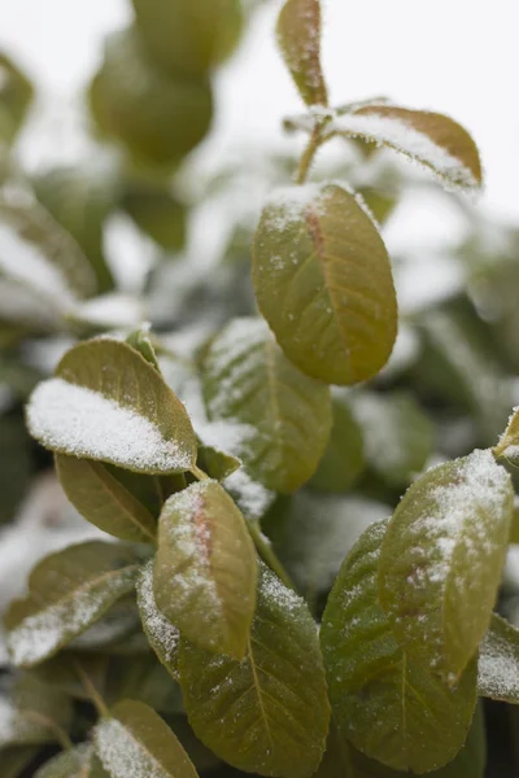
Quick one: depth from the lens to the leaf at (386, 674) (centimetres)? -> Roughly 32.7 cm.
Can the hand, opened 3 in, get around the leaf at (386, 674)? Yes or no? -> Yes.
